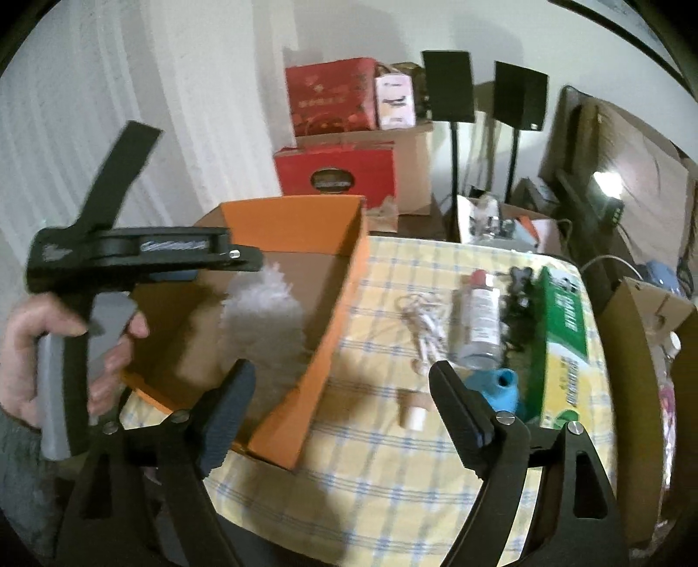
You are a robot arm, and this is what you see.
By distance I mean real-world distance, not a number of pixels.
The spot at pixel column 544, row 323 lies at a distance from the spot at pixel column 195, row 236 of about 309 mm.
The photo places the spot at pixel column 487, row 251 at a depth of 356 mm.
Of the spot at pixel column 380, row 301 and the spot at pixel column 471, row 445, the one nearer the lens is the spot at pixel column 471, row 445.
